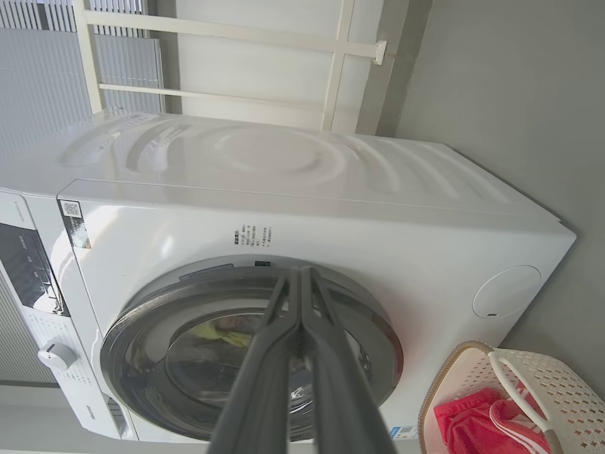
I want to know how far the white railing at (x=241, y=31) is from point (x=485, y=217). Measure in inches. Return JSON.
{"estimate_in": 33.8}
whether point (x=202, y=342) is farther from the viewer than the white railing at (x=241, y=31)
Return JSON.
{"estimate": false}
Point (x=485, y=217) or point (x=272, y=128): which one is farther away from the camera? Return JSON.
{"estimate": "point (x=272, y=128)"}
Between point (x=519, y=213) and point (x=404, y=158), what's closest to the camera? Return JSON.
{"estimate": "point (x=519, y=213)"}
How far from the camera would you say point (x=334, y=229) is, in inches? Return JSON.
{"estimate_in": 14.2}
